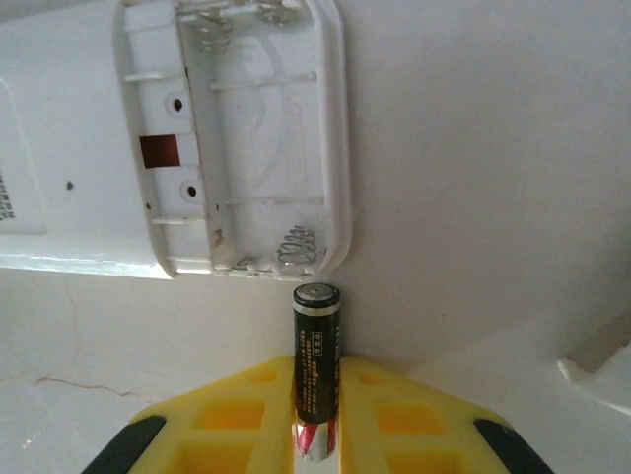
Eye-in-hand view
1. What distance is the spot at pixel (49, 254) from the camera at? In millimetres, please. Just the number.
85
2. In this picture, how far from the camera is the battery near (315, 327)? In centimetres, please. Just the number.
8.1
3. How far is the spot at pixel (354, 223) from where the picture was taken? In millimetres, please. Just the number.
81
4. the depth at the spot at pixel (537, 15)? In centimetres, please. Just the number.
6.1
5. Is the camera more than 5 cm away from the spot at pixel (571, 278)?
Yes.
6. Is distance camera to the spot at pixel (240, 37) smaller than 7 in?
Yes.
